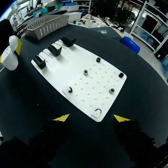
From where the camera is, is the spot at pixel 147,44 the more distant one compared to the spot at pixel 55,92? (Y/N)
Answer: Y
Need the closer of the spot at pixel 101,140 and the spot at pixel 129,67 to the camera.
Answer: the spot at pixel 101,140
Estimate, in the real 3D scene, the distance from the spot at pixel 147,44 to the spot at pixel 101,140.
Answer: approx. 123.4 inches
The spot at pixel 55,92 is how far from the spot at pixel 73,89?
Answer: approx. 2.0 inches
From where this photo was taken, how far away is the spot at pixel 97,79?
Answer: approx. 7.4 inches
Find the depth of the spot at pixel 35,120.
Answer: approx. 5.8 inches
What's the distance to the spot at pixel 73,89 from the camera position?
Answer: approx. 6.9 inches
